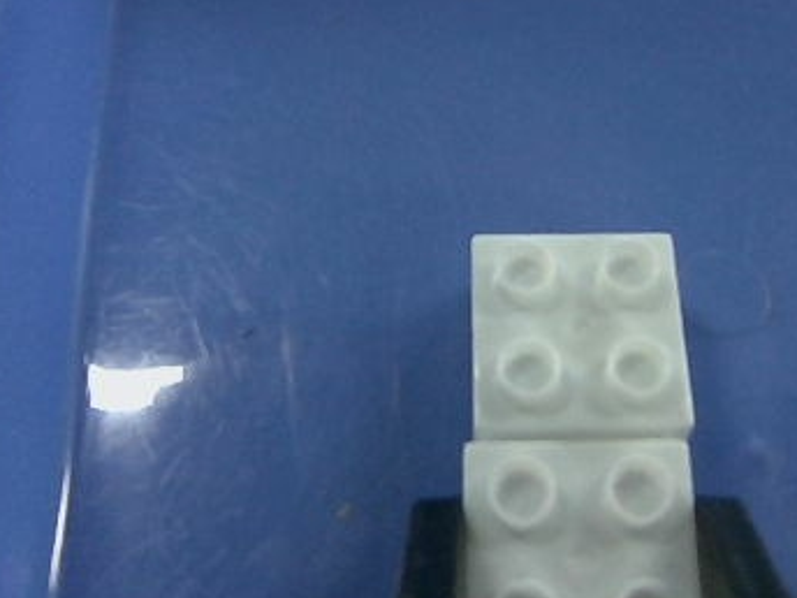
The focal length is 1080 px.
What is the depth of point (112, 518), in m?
0.166
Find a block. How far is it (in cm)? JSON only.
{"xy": [578, 327], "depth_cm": 16.3}
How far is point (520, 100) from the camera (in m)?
0.210
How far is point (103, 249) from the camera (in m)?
0.190
